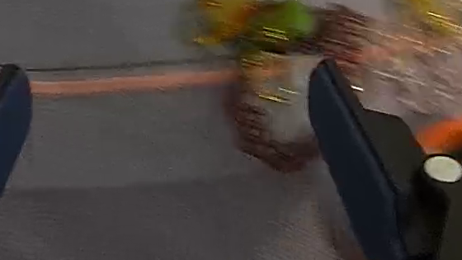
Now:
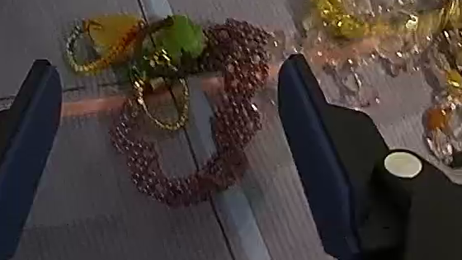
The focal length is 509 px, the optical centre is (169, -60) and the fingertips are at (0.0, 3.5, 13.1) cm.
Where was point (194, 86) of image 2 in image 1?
[300, 63]
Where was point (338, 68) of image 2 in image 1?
[430, 56]
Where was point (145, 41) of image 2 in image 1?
[258, 20]
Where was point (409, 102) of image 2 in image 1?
out of view
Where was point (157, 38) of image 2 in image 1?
[270, 18]
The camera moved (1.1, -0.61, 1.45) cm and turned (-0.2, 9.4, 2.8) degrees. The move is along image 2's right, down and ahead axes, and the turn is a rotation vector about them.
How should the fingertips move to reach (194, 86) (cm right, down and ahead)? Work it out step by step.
In image 1: (300, 63)
Lens distortion: small
Without the rotation = (300, 63) rotated by (0.2, -9.4, -2.8) degrees = (219, 53)
Parallax in y = 53 − 86 = -33 px
Pixels from centre = 53 − (-60) = 113 px
Depth = (focal length × move down − pixels from centre × move ahead) ÷ parallax = (509 × (-0.61) − 113 × 1.45) ÷ (-33) = (-310.49 − 163.85) ÷ (-33) = -474.34 ÷ (-33) = 14.4 cm
Right of the camera ≈ 0.7 cm
Down from the camera ≈ 4.3 cm
Offset = (right, down, depth) − fingertips = (0.7, 4.3, 14.4) − (0.0, 3.5, 13.1) = (0.7, 0.8, 1.3) cm
Between the fingers? maybe
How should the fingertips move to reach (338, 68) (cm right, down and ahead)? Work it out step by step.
In image 1: (430, 56)
Lens distortion: too large to triangulate
Estimated depth ≈ 16.0 cm
Right of the camera ≈ 5.7 cm
Down from the camera ≈ 4.3 cm
Offset = (right, down, depth) − fingertips = (5.7, 4.3, 16.0) − (0.0, 3.5, 13.1) = (5.7, 0.8, 2.9) cm
Between the fingers? no
